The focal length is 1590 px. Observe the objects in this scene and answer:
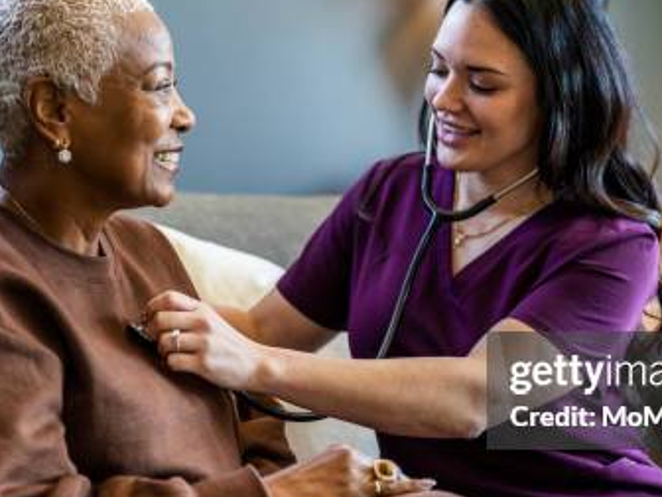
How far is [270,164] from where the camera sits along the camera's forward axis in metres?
3.01

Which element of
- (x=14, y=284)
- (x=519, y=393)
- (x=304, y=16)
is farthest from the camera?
(x=304, y=16)

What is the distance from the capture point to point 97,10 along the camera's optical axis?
1536 millimetres

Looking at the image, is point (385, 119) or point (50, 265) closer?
point (50, 265)

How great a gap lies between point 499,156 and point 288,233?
565mm

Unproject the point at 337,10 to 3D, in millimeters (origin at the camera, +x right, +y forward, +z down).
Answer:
(14, 3140, -467)

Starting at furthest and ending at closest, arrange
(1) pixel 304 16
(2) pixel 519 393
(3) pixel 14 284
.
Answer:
1. (1) pixel 304 16
2. (2) pixel 519 393
3. (3) pixel 14 284

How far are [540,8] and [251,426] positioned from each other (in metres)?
0.61

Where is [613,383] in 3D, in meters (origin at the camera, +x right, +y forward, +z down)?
(0.34, 1.89, 0.16)

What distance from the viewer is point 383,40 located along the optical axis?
10.6 feet

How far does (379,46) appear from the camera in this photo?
3231mm

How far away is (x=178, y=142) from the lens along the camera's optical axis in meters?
1.63

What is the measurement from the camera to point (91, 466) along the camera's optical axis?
1.45 m

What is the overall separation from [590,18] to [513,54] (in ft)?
0.37

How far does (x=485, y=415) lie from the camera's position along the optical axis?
5.74 feet

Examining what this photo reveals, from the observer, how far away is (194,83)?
2871mm

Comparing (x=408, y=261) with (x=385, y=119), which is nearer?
(x=408, y=261)

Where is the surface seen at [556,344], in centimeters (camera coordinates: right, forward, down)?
(25, 177, 11)

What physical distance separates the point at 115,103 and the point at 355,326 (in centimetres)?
51

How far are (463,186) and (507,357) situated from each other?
28cm

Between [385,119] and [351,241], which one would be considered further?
[385,119]

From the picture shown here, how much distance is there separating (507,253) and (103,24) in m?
0.58

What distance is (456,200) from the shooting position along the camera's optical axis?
1959mm
